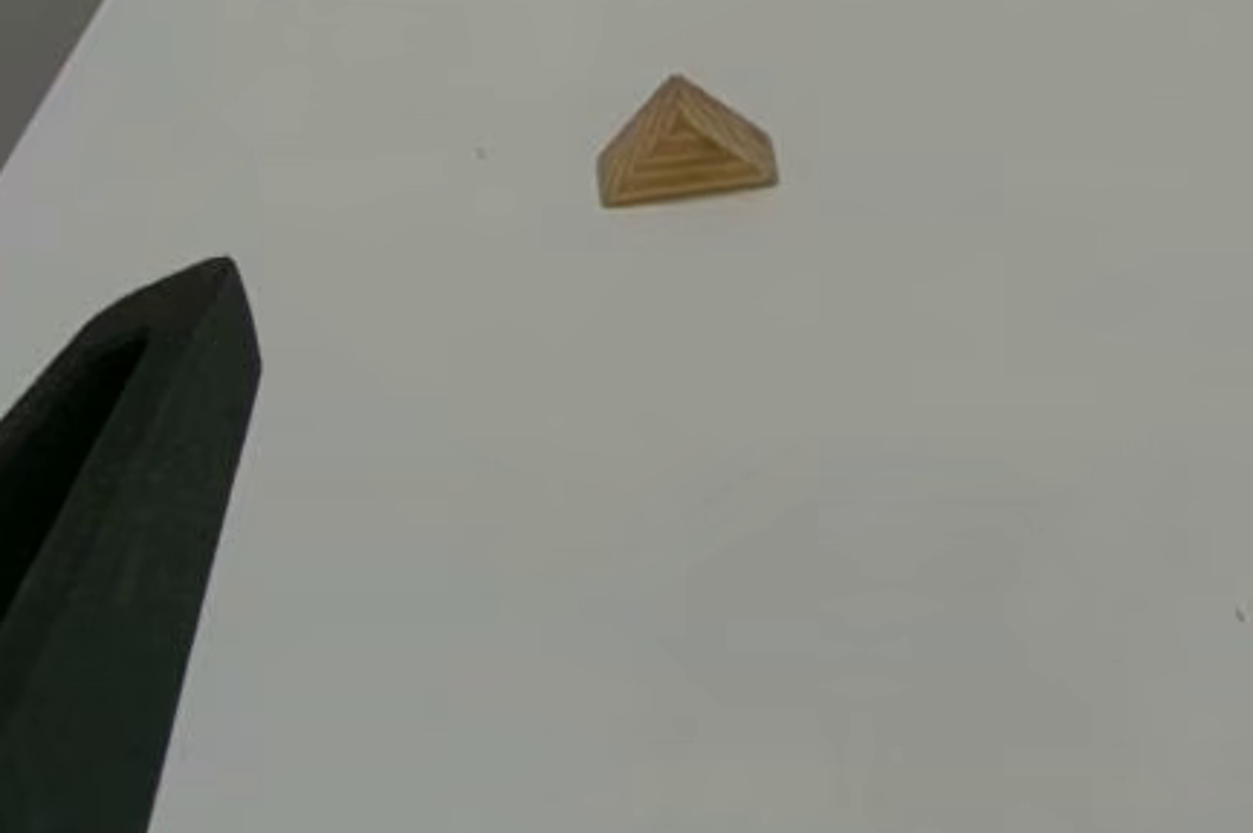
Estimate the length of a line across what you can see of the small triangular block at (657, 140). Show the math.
Actual size ≈ 4.1 cm
Edges: (604, 148), (753, 126)
Size in pixels = sqrt((753 - 604)^2 + (148 - 126)^2) = 151 px
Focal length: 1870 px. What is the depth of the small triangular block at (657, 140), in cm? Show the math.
Depth = focal length * actual size / size in pixels = 1870 * 4.1 / 151 = 50.8 cm
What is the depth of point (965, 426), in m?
0.429
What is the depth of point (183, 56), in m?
0.578
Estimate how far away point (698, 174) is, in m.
0.503
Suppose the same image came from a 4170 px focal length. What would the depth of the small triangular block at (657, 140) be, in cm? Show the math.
Depth = focal length * actual size / size in pixels = 4170 * 4.1 / 151 = 113.2 cm
